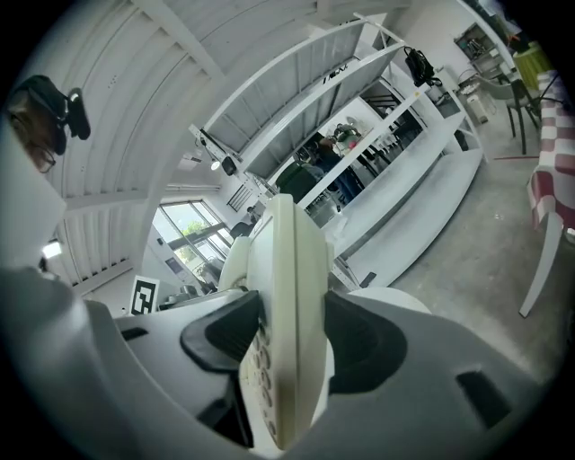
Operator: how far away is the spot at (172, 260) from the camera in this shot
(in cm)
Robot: 294.6
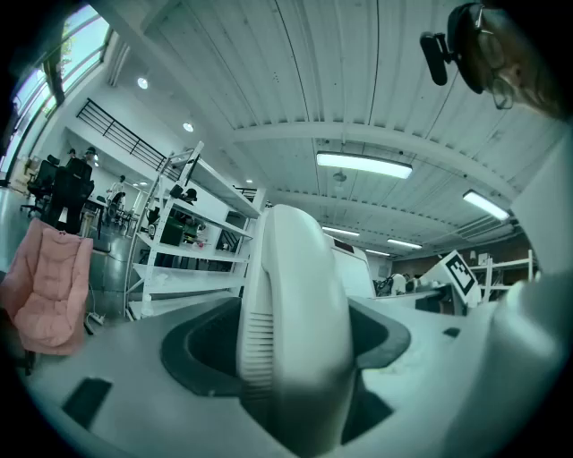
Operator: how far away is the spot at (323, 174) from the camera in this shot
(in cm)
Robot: 243.3
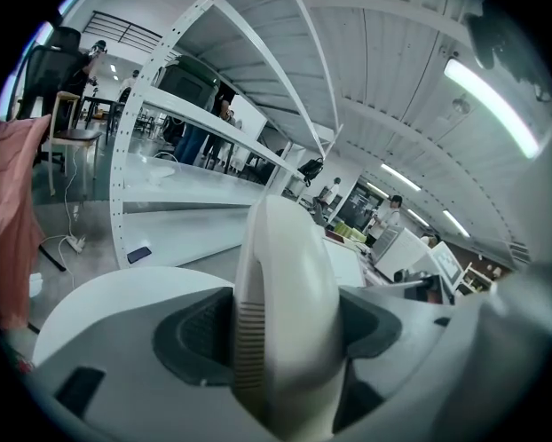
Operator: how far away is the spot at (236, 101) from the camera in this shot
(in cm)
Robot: 347.4
